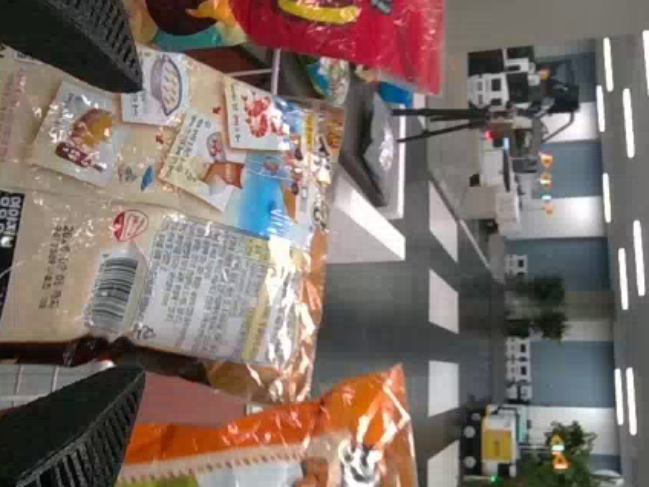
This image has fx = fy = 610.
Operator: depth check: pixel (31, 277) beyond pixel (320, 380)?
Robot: Nope.
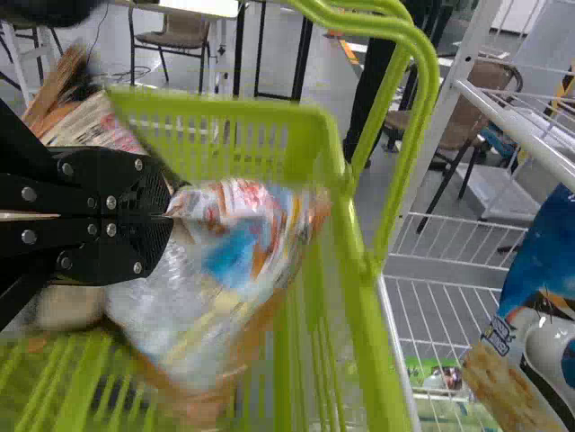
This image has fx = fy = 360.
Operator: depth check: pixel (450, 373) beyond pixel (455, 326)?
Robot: Nope.
